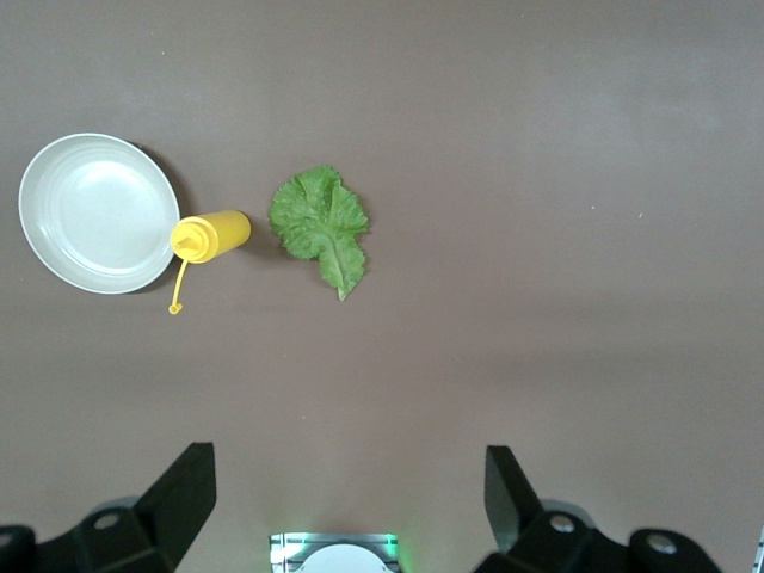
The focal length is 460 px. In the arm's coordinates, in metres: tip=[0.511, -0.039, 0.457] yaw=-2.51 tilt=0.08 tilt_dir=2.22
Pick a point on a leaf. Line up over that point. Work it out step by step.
Leaf: at (320, 228)
Spot straight below the gripper: (372, 266)
Offset right in the image ≈ -0.065 m
Offset up in the image ≈ 0.052 m
Image right, in the arm's axes = (cos(yaw), sin(yaw)) = (cos(-2.51), sin(-2.51)) = (-0.807, -0.590)
Image up, in the arm's axes = (-sin(yaw), cos(yaw)) = (0.590, -0.807)
Move = offset right × image right + offset up × image up = -0.065 × (-0.807, -0.590) + 0.052 × (0.590, -0.807) = (0.083, -0.004) m
Goal = tip + move = (0.511, -0.039) + (0.083, -0.004) = (0.594, -0.043) m
Distance to move = √(0.083² + (-0.004)²) = 0.083 m
Lined up before moving (within 0.02 m)? 0.083 ≥ 0.02, so no
